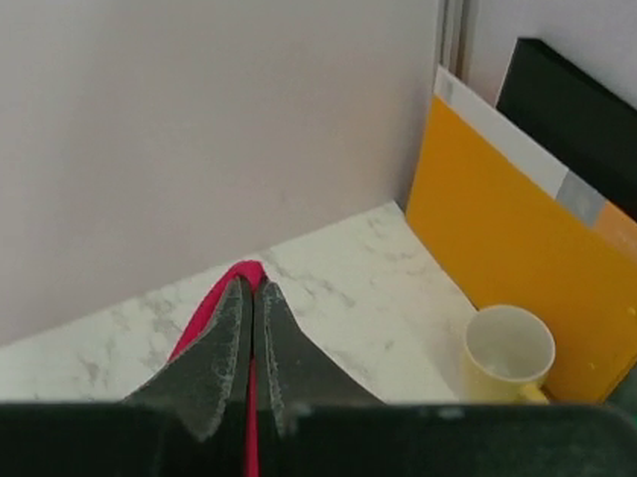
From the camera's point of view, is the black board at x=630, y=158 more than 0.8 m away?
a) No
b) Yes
a)
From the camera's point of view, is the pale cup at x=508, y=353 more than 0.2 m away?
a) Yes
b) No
a)
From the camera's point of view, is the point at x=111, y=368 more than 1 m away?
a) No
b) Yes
a)
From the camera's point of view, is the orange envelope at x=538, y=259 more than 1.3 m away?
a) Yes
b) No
b)
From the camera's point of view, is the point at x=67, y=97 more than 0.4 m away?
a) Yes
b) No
a)
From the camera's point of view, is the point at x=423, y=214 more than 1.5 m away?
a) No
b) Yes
a)
